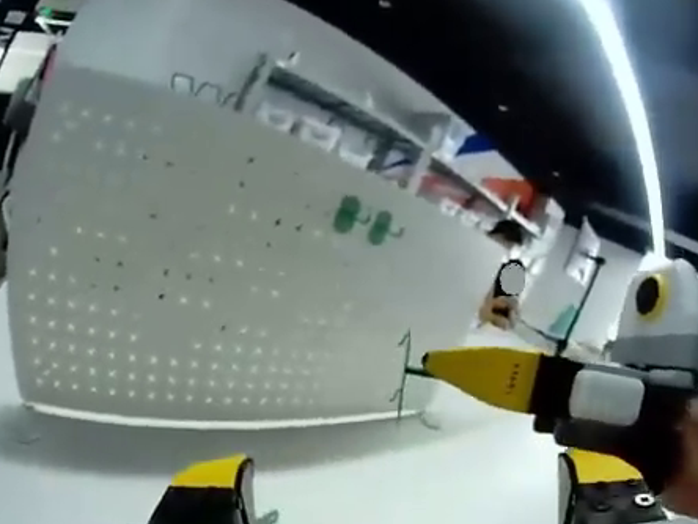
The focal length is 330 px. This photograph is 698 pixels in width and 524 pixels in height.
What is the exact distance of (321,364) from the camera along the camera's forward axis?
1.457 feet

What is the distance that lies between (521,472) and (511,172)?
4326 mm

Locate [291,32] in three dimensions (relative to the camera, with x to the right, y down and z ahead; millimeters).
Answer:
(-561, -1941, 2320)

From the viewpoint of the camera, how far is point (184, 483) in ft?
0.256

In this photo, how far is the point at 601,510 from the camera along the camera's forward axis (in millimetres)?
49

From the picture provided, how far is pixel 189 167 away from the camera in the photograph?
0.282 metres

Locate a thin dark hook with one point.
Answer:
[406, 373]

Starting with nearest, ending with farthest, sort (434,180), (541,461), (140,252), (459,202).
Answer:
(140,252) → (541,461) → (434,180) → (459,202)

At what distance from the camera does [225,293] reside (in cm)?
34.3

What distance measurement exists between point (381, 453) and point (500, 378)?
42.1cm

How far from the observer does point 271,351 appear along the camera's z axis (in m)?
0.397

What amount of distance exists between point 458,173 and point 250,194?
2.931 metres

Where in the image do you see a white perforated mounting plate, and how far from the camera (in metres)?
(211, 265), 0.326 metres

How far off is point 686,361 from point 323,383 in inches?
17.19

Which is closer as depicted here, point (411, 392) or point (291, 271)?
point (291, 271)

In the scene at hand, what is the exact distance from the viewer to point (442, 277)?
507mm

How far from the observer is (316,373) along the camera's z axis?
0.445 metres

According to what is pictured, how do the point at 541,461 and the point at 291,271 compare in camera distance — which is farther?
the point at 541,461

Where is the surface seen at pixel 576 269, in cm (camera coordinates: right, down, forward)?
(149.1, 1.4, 185.0)
